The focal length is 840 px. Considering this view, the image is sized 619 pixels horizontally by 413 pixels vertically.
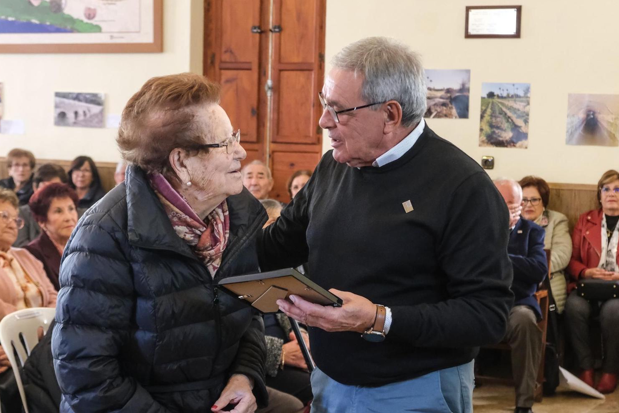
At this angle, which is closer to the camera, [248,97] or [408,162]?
[408,162]

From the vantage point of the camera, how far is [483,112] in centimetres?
598

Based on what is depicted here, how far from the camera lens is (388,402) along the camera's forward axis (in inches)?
68.0

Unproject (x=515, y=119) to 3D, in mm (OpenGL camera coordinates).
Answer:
(1457, 613, -5920)

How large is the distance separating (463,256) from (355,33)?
191 inches

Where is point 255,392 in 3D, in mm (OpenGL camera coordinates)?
(-118, -403, -1817)

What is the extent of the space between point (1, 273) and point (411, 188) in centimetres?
275

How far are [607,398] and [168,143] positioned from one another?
13.5 feet

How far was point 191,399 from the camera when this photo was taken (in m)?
1.68

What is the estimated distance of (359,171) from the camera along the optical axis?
1.82 metres

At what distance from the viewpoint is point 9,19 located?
7.57 metres

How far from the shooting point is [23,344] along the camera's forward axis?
10.2ft

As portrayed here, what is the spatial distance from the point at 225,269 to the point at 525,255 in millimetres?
3293

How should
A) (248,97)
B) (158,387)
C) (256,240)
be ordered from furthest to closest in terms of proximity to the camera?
(248,97)
(256,240)
(158,387)

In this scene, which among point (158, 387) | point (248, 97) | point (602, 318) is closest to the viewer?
point (158, 387)

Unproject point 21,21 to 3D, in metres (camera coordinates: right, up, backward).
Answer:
(-2.54, 1.63, -7.51)

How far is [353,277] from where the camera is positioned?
1742 millimetres

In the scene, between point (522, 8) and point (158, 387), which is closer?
point (158, 387)

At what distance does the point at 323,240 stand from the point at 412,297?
0.23 m

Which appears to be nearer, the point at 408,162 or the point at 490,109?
the point at 408,162

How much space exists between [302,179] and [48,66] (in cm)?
291

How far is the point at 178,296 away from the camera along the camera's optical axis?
1610 millimetres

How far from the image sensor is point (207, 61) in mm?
7145
